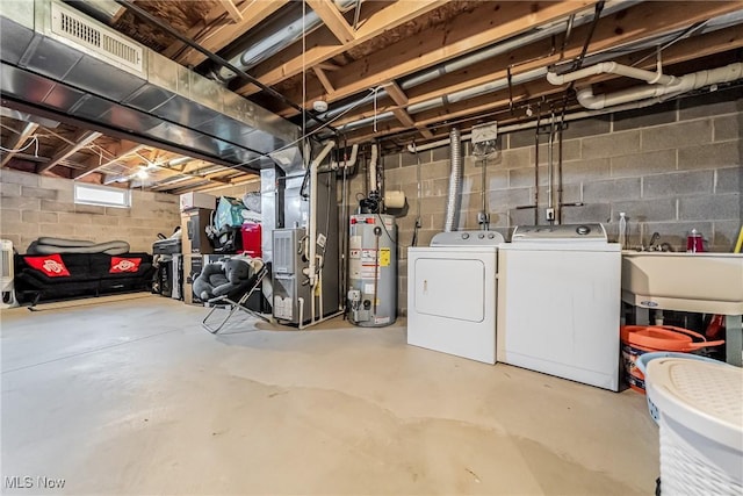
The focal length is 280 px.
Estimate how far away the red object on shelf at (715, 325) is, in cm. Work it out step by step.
Endpoints: (721, 314), (709, 338)
Physical size ≈ 19.1 cm
Size in the image = √((721 − 709)² + (338 − 314)²) = 27 px
Depth = focal length × physical size ÷ size in the image = 280 × 19.1 ÷ 27 = 198.1 cm
